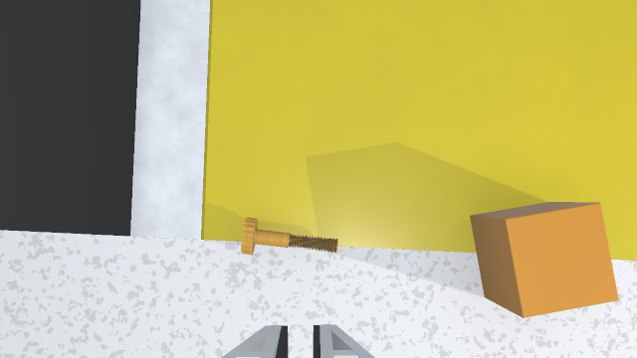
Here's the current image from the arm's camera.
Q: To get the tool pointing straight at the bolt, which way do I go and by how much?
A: Left: 0.013 metres, then up: 0.012 metres
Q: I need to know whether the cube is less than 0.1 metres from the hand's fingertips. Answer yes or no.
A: No
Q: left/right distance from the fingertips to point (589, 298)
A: Right: 0.130 metres
